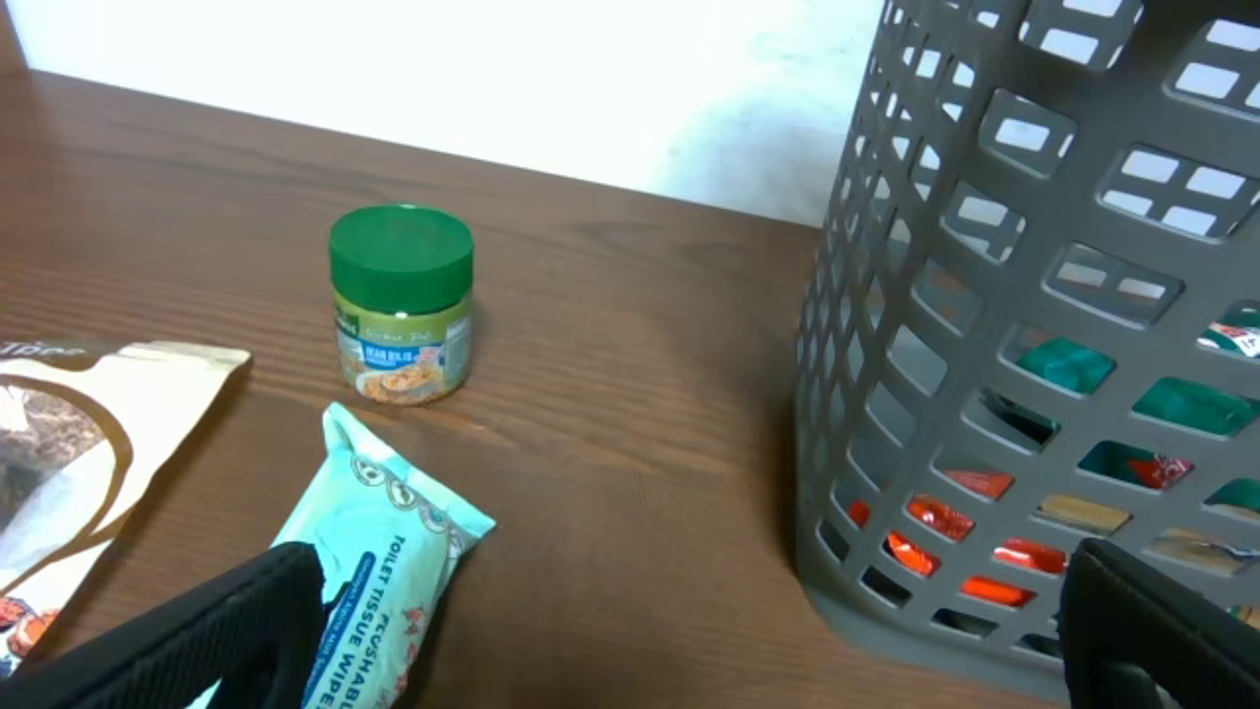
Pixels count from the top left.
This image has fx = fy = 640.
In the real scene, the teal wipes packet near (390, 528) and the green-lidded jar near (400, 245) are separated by 5 in, point to point.
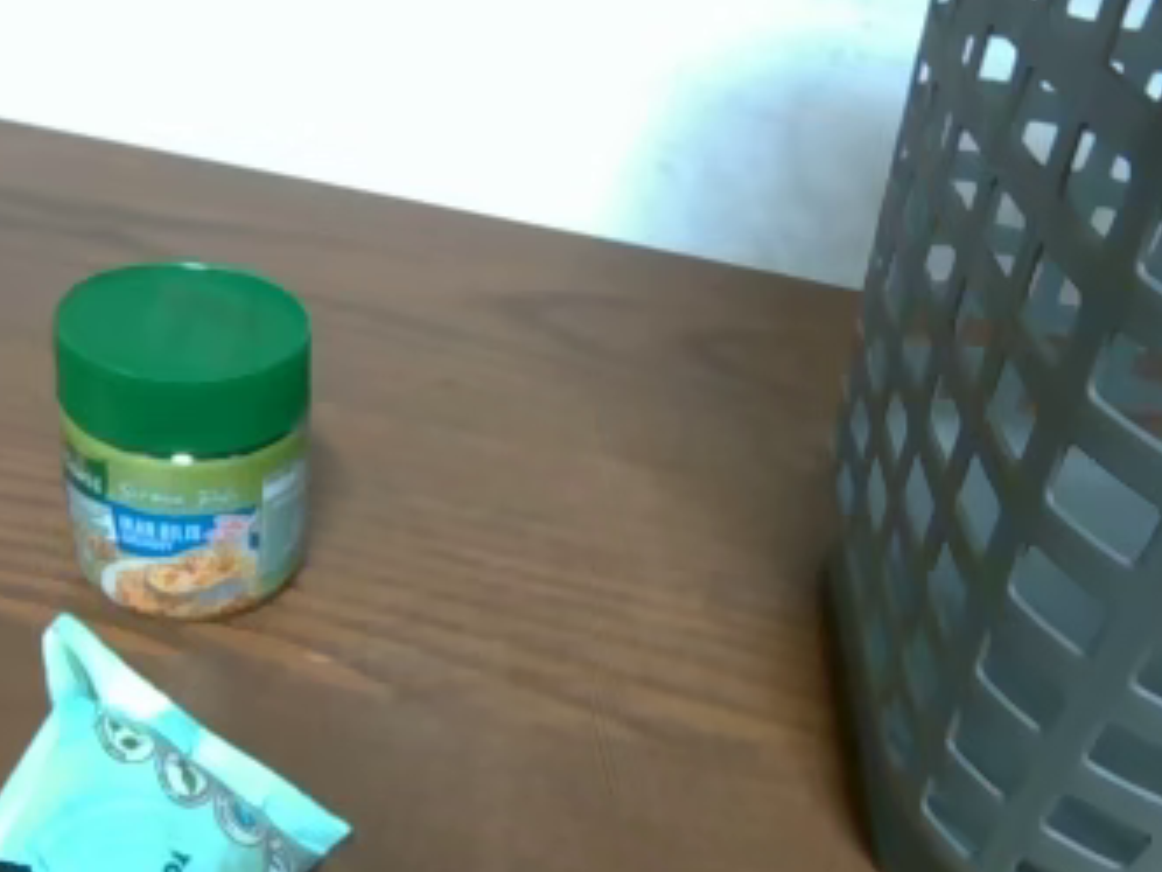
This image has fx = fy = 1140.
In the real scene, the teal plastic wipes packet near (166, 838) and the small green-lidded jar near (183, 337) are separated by 5 in, point to point.
